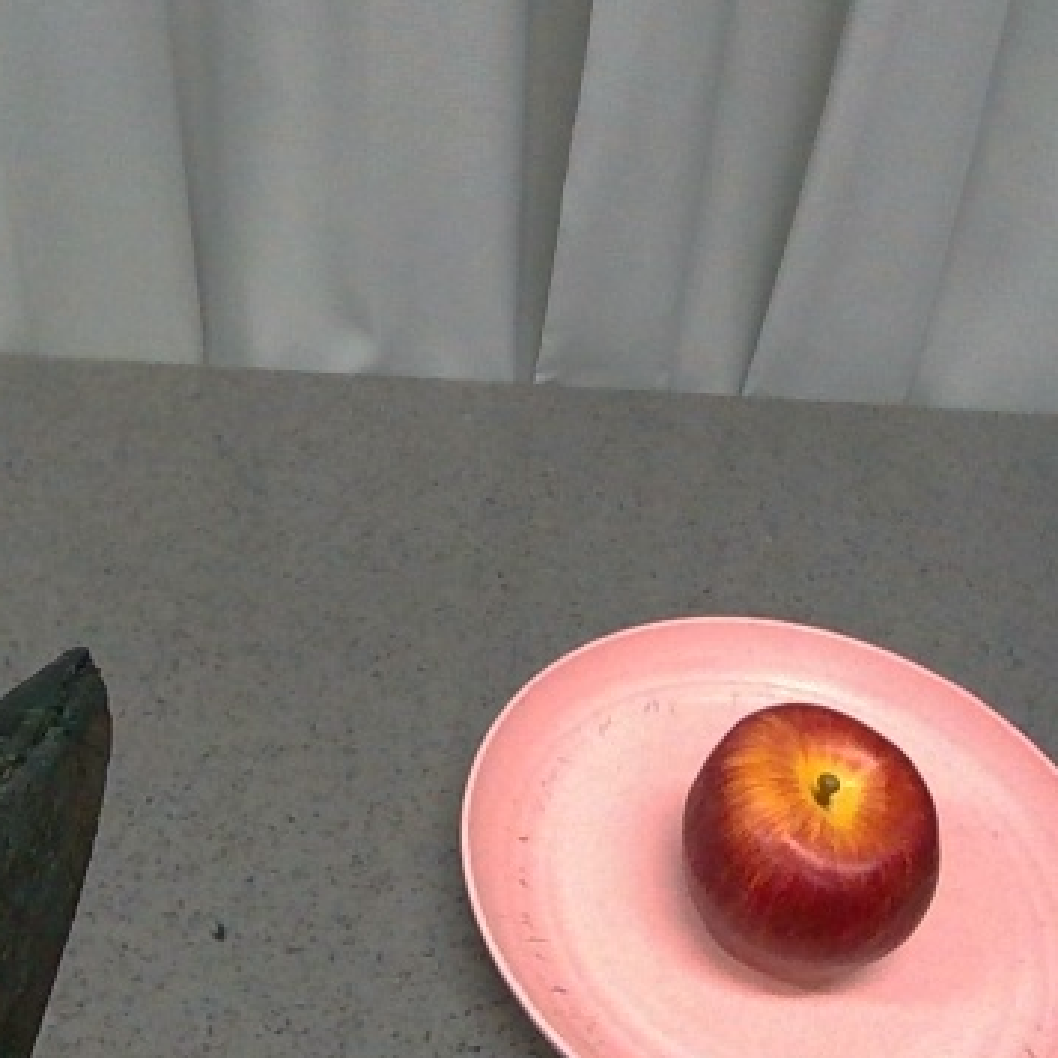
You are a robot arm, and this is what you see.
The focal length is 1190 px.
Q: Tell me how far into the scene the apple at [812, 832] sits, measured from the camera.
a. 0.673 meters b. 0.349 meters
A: b
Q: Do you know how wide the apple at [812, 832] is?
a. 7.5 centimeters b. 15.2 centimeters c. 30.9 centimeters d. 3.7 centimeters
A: a
